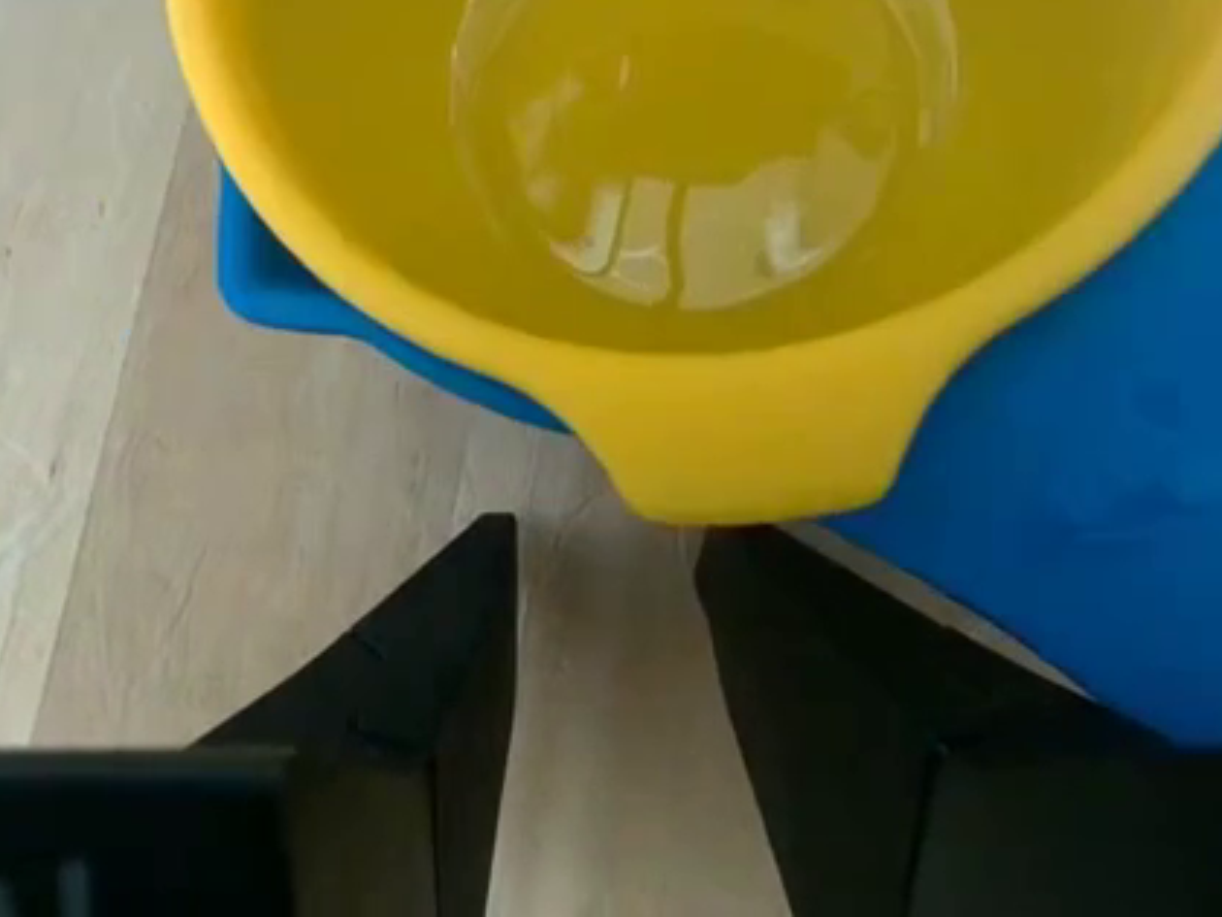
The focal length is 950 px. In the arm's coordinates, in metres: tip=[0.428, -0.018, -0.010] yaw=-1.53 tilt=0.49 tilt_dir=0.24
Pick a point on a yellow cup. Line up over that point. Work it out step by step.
Yellow cup: pixel (696, 132)
Spot straight below the gripper: (621, 566)
Gap right in the image ≈ 0.009 m
Gap up in the image ≈ 0.049 m
Image right, in the arm's axes = (cos(yaw), sin(yaw)) = (cos(-1.53), sin(-1.53)) = (0.041, -0.999)
Image up, in the arm's axes = (-sin(yaw), cos(yaw)) = (0.999, 0.041)
Move = gap right × image right + gap up × image up = 0.009 × (0.041, -0.999) + 0.049 × (0.999, 0.041) = (0.049, -0.007) m
Target = tip + move = (0.428, -0.018) + (0.049, -0.007) = (0.477, -0.025) m
Distance to move = √(0.049² + (-0.007)²) = 0.049 m
Lined up already (within 0.02 m)? 0.049 ≥ 0.02, so no
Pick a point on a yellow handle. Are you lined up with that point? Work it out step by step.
Yellow handle: pixel (749, 438)
Spot straight below the gripper: (621, 566)
Gap right in the image ≈ 0.009 m
Gap up in the image ≈ 0.012 m
Image right, in the arm's axes = (cos(yaw), sin(yaw)) = (cos(-1.53), sin(-1.53)) = (0.041, -0.999)
Image up, in the arm's axes = (-sin(yaw), cos(yaw)) = (0.999, 0.041)
Move = gap right × image right + gap up × image up = 0.009 × (0.041, -0.999) + 0.012 × (0.999, 0.041) = (0.012, -0.008) m
Target = tip + move = (0.428, -0.018) + (0.012, -0.008) = (0.440, -0.026) m
Distance to move = √(0.012² + (-0.008)²) = 0.014 m
Lined up (within 0.02 m)? 0.014 < 0.02, so yes
